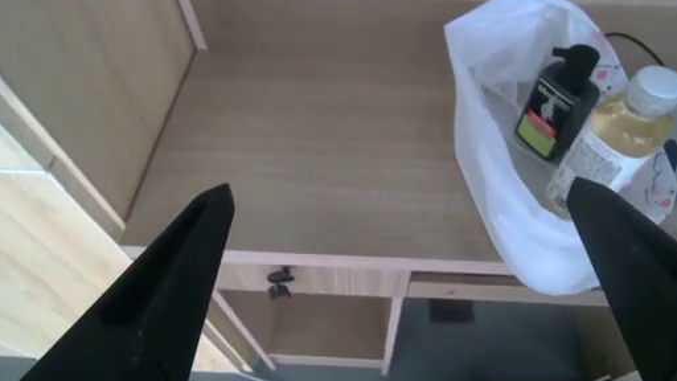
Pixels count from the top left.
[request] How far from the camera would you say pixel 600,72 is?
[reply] 53.0 cm
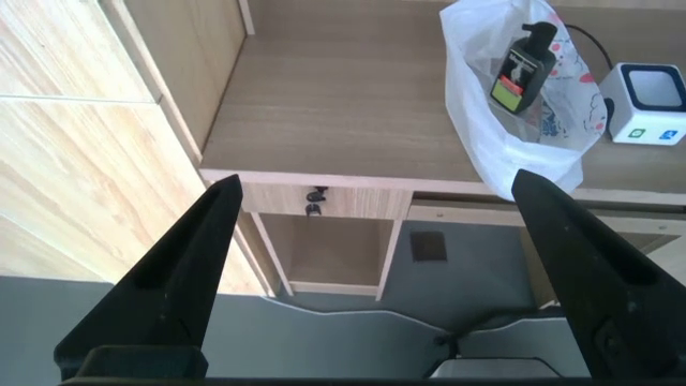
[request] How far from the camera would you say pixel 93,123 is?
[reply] 46.9 cm
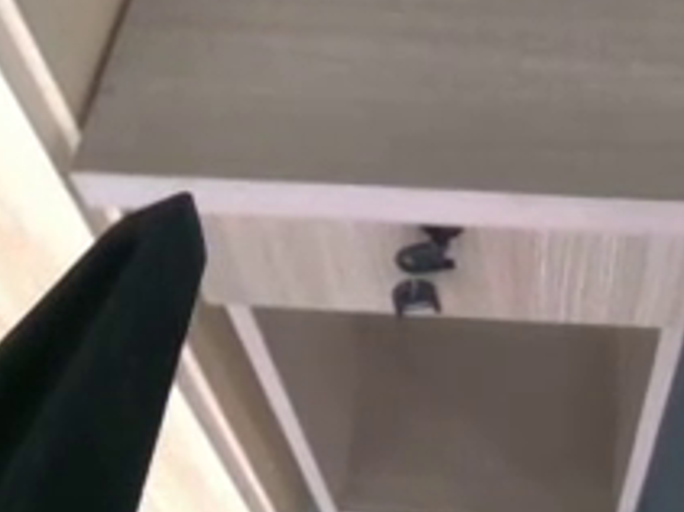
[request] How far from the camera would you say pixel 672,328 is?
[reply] 65.9 cm
